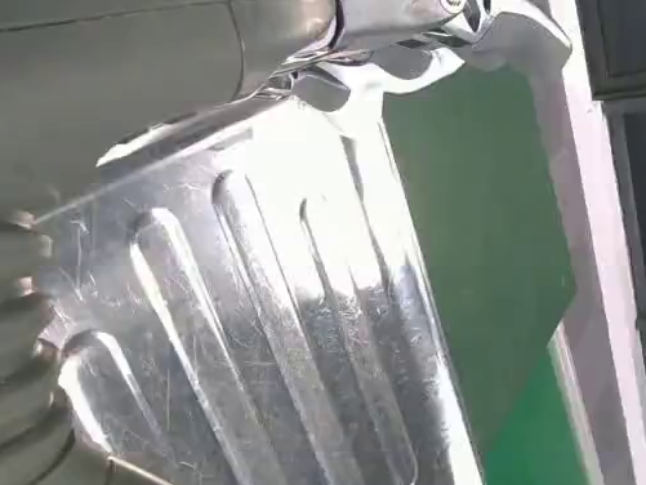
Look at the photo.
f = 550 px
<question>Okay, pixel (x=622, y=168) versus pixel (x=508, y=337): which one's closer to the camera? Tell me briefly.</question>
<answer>Of pixel (x=622, y=168) and pixel (x=508, y=337), the shallower in depth is pixel (x=508, y=337).</answer>
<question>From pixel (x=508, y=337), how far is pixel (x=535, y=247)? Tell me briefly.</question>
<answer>Going straight from pixel (x=508, y=337) to pixel (x=535, y=247) covers 118 mm.</answer>
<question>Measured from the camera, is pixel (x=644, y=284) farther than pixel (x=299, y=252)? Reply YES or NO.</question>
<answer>YES</answer>
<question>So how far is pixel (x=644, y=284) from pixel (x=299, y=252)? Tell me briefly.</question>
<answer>A straight line from pixel (x=644, y=284) to pixel (x=299, y=252) would be 2532 mm long.</answer>
